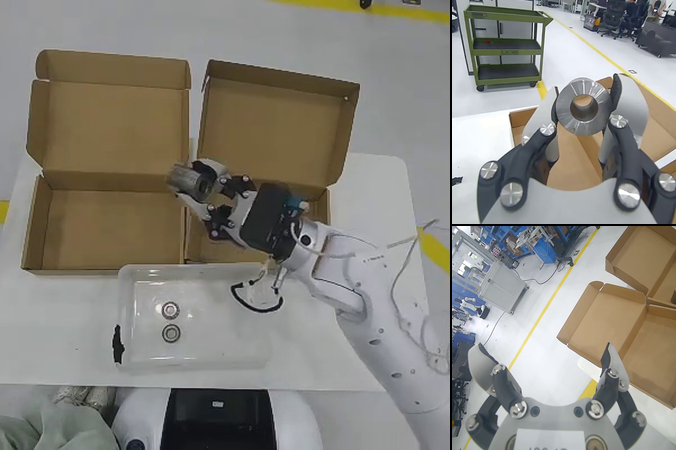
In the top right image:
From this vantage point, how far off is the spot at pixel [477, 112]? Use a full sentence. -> Relative to the camera, the spot at pixel [477, 112] sits at a depth of 1.4 meters.
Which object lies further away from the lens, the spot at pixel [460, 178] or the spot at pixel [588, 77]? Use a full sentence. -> Looking at the spot at pixel [460, 178] and the spot at pixel [588, 77], the one further back is the spot at pixel [588, 77].
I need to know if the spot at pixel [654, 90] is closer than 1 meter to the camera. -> No
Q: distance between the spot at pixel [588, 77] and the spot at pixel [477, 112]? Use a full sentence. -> The 3D distance between the spot at pixel [588, 77] and the spot at pixel [477, 112] comes to 1.3 meters.
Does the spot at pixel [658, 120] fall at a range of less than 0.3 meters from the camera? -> No
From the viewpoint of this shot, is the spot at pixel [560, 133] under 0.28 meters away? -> No
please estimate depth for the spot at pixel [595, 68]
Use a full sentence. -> Seen from the camera, the spot at pixel [595, 68] lies at a depth of 2.1 meters.
